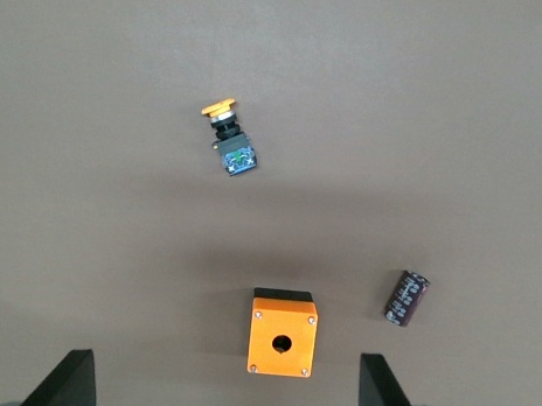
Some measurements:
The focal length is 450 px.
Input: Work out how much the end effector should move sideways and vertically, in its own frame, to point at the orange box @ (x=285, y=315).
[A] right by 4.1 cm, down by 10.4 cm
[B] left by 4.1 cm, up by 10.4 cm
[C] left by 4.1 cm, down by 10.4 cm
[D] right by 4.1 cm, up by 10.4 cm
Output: [A] right by 4.1 cm, down by 10.4 cm
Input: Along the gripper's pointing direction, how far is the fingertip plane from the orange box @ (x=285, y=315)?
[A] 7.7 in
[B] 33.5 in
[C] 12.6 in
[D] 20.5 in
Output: [C] 12.6 in
